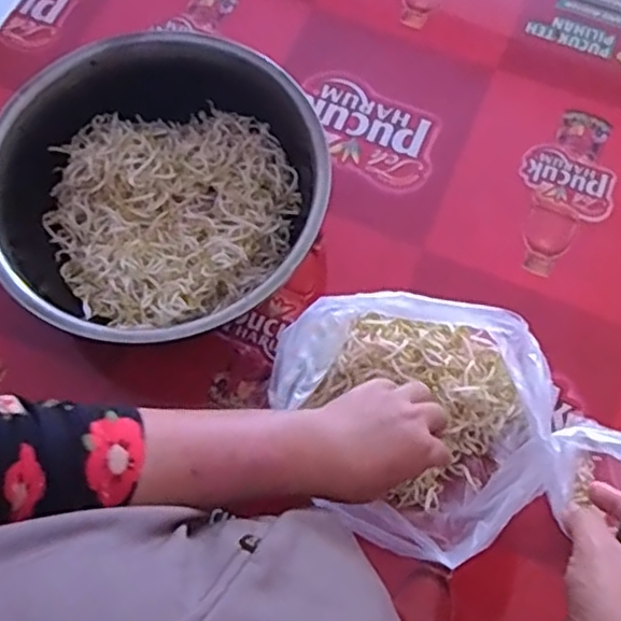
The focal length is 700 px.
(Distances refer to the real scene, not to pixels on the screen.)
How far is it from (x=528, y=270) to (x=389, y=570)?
1.019ft

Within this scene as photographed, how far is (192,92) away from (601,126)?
428 millimetres

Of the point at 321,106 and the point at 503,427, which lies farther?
the point at 321,106

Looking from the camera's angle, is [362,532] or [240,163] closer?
[362,532]

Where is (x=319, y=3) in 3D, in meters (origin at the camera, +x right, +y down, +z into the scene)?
(0.010, -0.351, 0.795)

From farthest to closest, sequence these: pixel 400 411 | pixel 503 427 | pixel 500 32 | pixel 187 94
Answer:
pixel 500 32, pixel 187 94, pixel 503 427, pixel 400 411

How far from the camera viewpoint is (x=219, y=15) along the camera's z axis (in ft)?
2.58

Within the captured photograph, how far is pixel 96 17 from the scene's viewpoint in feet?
2.57

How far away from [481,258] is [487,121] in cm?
15.9

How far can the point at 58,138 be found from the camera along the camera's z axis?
2.189 feet

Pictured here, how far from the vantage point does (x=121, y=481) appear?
1.292ft

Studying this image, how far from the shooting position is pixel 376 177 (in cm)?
72.1

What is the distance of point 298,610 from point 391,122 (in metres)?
0.54

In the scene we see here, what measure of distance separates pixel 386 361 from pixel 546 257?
0.705 ft

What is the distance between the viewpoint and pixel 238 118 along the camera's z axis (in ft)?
2.28

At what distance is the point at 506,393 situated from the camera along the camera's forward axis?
623 millimetres

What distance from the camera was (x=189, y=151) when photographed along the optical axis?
0.68 meters

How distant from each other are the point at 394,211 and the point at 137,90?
0.28 metres

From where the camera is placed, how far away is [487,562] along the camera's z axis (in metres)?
0.73

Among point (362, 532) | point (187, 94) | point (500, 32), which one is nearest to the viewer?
point (362, 532)

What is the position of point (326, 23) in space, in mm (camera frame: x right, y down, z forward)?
(18, -326, 788)

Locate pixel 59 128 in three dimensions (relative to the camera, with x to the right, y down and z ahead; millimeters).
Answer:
(-236, -172, 664)

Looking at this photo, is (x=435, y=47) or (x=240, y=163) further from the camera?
(x=435, y=47)
